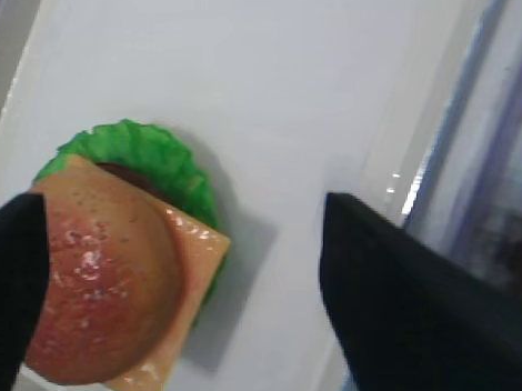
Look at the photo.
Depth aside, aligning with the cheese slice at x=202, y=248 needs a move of 9 mm to the right and 71 mm down.
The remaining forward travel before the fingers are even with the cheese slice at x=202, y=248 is 93 mm.
